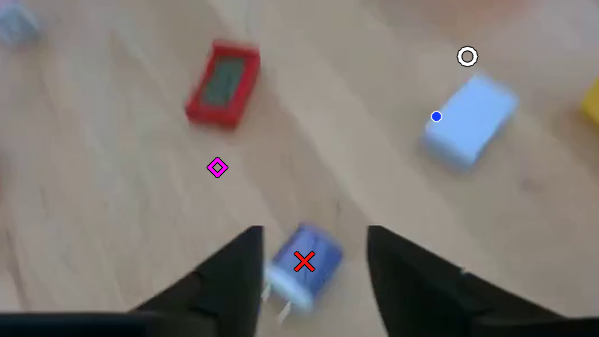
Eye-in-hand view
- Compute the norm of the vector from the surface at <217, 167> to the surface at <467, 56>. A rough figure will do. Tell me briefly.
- I'd say 20 cm.
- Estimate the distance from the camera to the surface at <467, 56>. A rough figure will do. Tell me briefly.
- I'd estimate 28 cm.
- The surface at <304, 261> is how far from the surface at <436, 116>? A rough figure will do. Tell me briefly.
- Looks like 13 cm.
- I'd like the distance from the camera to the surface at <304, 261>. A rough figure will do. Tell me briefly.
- Maybe 18 cm.
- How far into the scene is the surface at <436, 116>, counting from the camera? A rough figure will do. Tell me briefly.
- I'd say 23 cm.
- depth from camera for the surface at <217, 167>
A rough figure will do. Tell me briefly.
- It's about 23 cm away.
